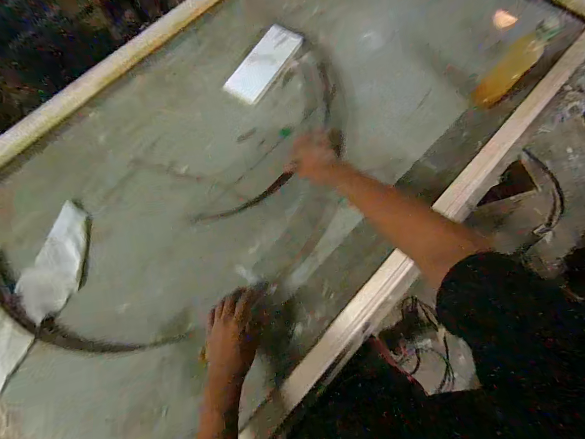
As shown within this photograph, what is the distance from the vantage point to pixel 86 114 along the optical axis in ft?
2.300

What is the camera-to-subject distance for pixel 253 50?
2.364 ft

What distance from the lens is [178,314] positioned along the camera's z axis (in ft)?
1.946

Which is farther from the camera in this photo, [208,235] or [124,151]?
[124,151]

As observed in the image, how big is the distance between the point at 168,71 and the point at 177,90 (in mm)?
54

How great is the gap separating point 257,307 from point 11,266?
1.854 feet

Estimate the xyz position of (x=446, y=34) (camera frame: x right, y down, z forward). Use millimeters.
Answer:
(420, -502, 763)

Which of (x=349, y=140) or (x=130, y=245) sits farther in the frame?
(x=349, y=140)

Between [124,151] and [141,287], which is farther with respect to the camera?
[124,151]

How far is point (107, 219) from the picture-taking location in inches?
25.44

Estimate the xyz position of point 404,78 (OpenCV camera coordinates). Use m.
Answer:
(0.296, -0.370, 0.737)

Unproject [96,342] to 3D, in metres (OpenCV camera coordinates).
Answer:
(-0.385, 0.242, 0.551)

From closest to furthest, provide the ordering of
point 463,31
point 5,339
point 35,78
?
point 5,339, point 35,78, point 463,31

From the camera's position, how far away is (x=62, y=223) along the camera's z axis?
62.4 centimetres

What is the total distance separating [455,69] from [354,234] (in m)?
0.529

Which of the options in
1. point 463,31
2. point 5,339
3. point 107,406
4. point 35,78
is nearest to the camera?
point 107,406

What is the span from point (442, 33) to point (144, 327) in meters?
1.034

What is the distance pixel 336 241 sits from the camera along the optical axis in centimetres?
61.2

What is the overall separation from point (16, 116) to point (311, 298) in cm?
82.9

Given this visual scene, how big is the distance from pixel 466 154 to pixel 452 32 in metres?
0.390

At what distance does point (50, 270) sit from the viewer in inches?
23.54

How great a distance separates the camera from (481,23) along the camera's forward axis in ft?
2.422

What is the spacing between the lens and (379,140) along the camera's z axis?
679 mm
